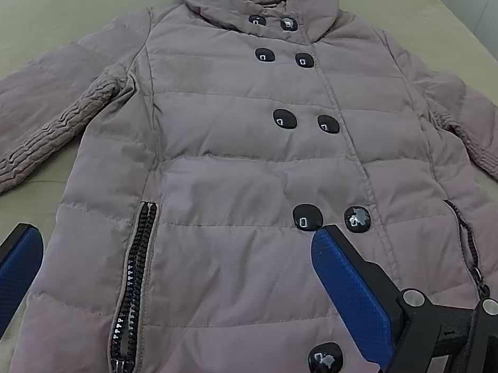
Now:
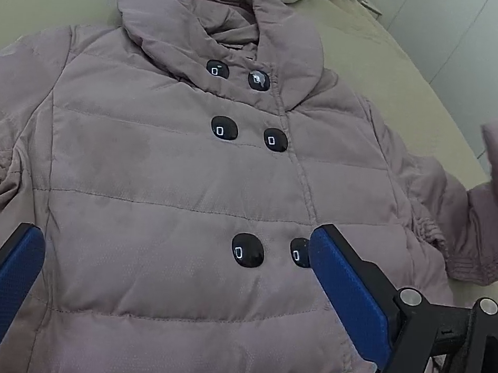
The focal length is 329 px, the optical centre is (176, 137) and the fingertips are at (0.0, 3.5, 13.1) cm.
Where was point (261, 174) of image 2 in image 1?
[292, 78]
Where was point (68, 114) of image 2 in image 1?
[158, 56]
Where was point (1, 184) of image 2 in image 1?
[123, 89]
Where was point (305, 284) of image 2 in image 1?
[328, 139]
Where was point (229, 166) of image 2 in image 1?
[269, 74]
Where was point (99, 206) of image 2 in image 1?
[186, 97]
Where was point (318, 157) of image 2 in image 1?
[339, 70]
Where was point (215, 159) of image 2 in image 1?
[258, 71]
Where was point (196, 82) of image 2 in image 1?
[242, 29]
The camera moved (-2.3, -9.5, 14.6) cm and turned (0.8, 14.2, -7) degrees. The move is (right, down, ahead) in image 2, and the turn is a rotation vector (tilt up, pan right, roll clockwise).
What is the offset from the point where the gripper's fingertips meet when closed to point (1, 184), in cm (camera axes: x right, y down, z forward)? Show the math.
Match in image 1: (123, 89)
Lens distortion: large, but it has little effect on this depth
Without the rotation = (123, 89) rotated by (-0.8, -14.2, 7) degrees = (41, 79)
Disparity in y = 79 − 184 = -105 px
Pixels from centre = 79 − 137 = -58 px
Depth = (focal length × move down − pixels from centre × move ahead) ÷ disparity = (329 × (-9.5) − (-58) × 14.6) ÷ (-105) = (-3125.5 − (-846.8)) ÷ (-105) = -2278.7 ÷ (-105) = 21.7 cm
Right of the camera ≈ -13.0 cm
Down from the camera ≈ 3.4 cm
Offset = (right, down, depth) − fingertips = (-13.0, 3.4, 21.7) − (0.0, 3.5, 13.1) = (-13.0, -0.1, 8.6) cm
Between the fingers? no
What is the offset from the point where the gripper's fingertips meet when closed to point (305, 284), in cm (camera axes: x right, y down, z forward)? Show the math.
Match in image 1: (328, 139)
Lens distortion: too large to triangulate
Estimated depth ≈ 23.7 cm
Right of the camera ≈ 10.6 cm
Down from the camera ≈ 12.1 cm
Offset = (right, down, depth) − fingertips = (10.6, 12.1, 23.7) − (0.0, 3.5, 13.1) = (10.6, 8.6, 10.6) cm
Between the fingers? no
